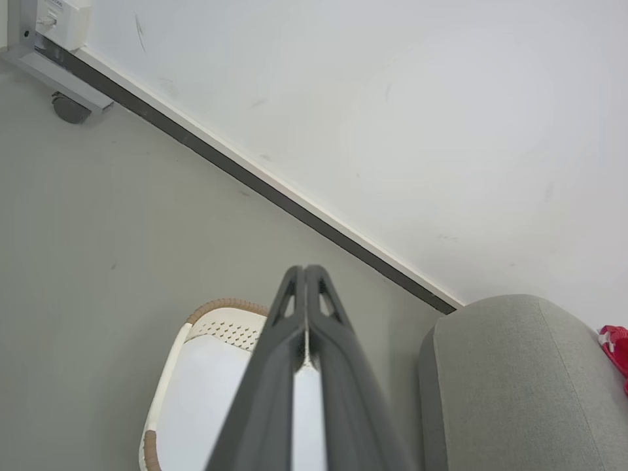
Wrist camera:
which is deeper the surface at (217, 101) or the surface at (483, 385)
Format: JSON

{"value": "surface at (217, 101)"}

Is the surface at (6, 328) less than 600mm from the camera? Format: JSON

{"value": true}

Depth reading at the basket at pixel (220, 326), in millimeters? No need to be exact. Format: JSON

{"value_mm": 445}

